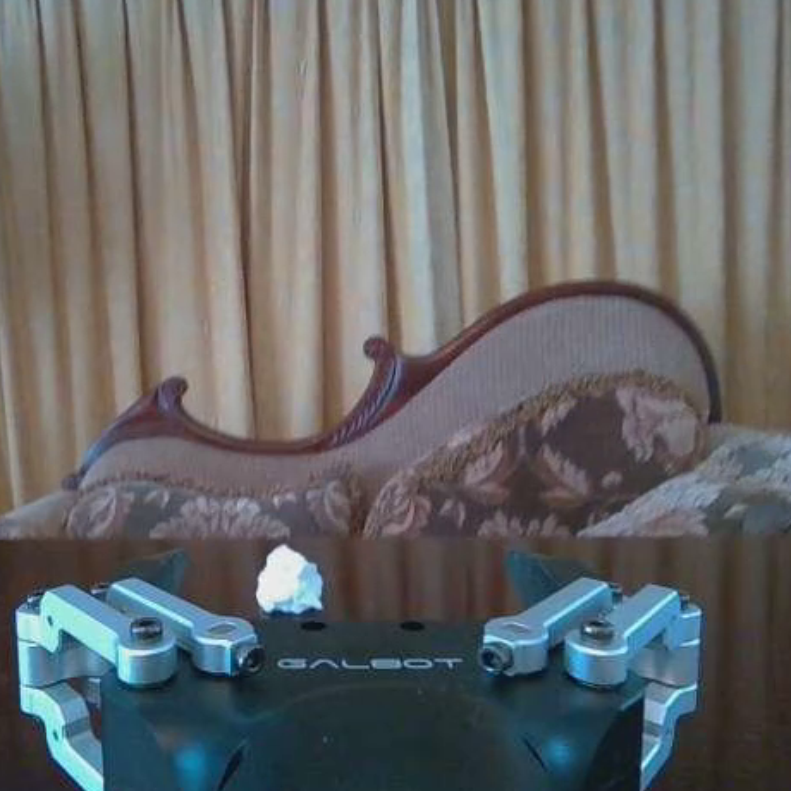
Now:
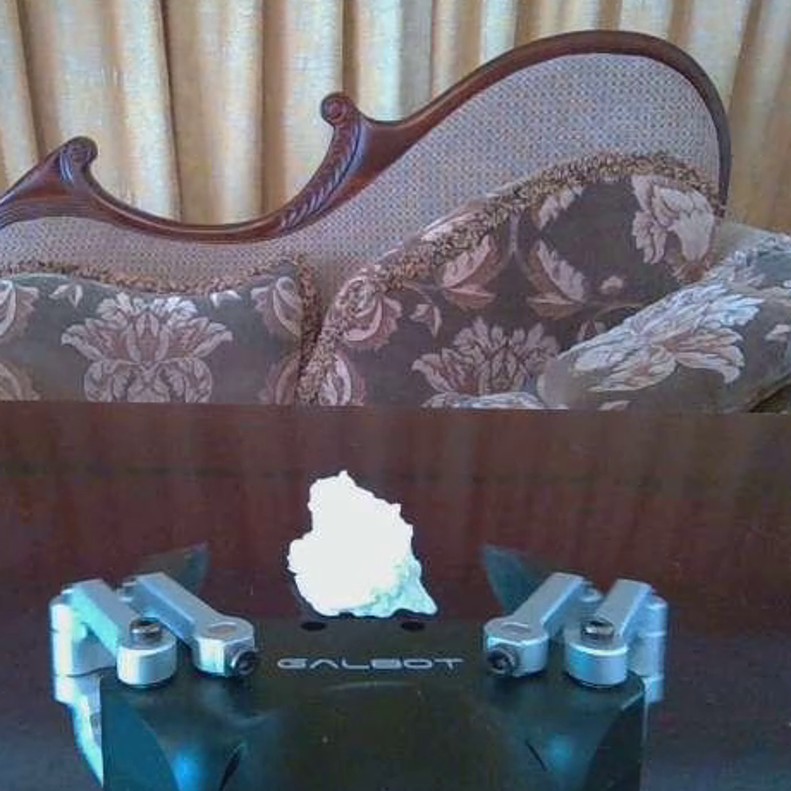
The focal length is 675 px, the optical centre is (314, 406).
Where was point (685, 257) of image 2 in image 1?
[673, 454]
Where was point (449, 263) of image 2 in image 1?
[470, 466]
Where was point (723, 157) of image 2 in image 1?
[709, 371]
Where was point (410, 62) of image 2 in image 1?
[442, 308]
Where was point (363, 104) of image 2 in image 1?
[405, 342]
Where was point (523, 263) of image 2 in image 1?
[532, 464]
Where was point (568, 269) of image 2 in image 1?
[571, 467]
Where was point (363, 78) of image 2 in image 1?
[405, 322]
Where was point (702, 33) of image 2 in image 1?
[687, 273]
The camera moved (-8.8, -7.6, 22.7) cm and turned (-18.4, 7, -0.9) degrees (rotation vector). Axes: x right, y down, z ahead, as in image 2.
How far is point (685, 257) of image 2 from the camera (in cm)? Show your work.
Match in image 1: (673, 454)
Lens distortion: small
With the camera's turn undone = (673, 454) rotated by (18.4, -7, 0.9) degrees = (582, 242)
Parallax in x = 582 − 685 = -103 px
Pixels from centre = 582 − 314 = 268 px
Depth = (focal length × move right − pixels from centre × move ahead) / parallax = (675 × (-8.8) − 268 × 22.7) / (-103) = (-5940 − 6083.6) / (-103) = -12023.6 / (-103) = 116.7 cm
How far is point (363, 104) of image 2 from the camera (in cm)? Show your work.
Match in image 1: (405, 342)
Lens distortion: small
With the camera's turn undone = (405, 342) rotated by (18.4, -7, 0.9) degrees = (328, 111)
Parallax in x = 328 − 363 = -35 px
Pixels from centre = 328 − 314 = 14 px
Depth = (focal length × move right − pixels from centre × move ahead) / parallax = (675 × (-8.8) − 14 × 22.7) / (-35) = (-5940 − 317.8) / (-35) = -6257.8 / (-35) = 178.8 cm
